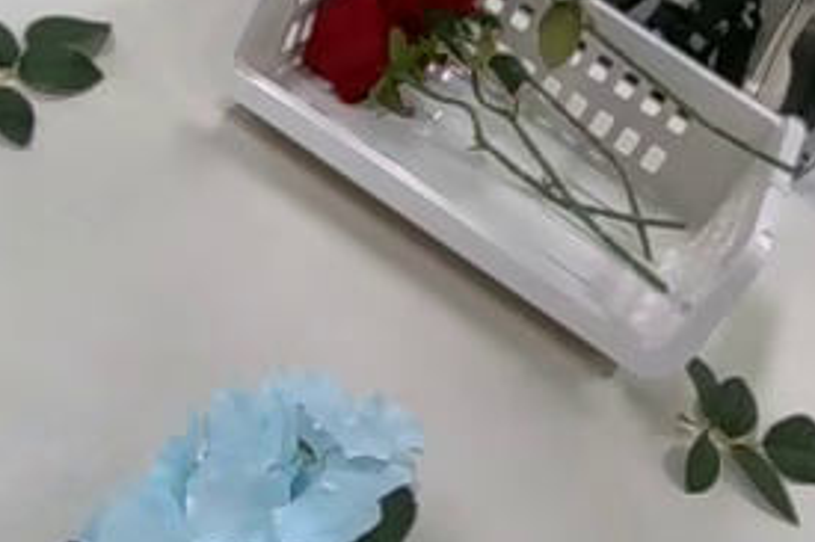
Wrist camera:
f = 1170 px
In distance from the camera, the blue flower at (220, 528) compared with the red flower at (351, 37) is closer.
Along the image's vertical axis, the blue flower at (220, 528) is displaced from the red flower at (351, 37) in this direction: down.
For the blue flower at (220, 528) to be centred across the width of the image, it must move to the right.
